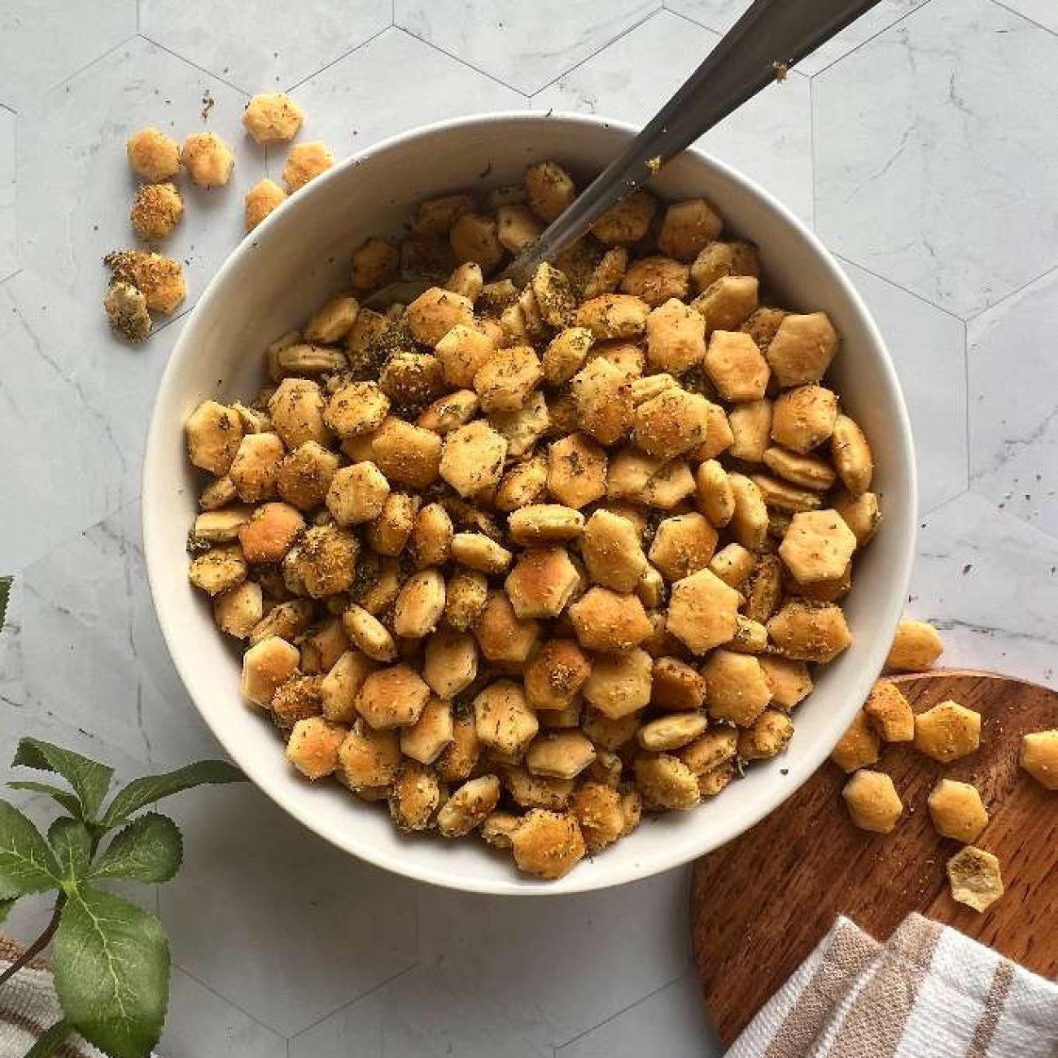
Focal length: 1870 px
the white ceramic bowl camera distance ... 47.1 centimetres.
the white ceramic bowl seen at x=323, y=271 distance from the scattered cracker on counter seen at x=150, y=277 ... 5.3 centimetres.
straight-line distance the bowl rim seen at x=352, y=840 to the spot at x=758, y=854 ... 11.5 centimetres.
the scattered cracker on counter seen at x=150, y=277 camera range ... 49.3 centimetres.
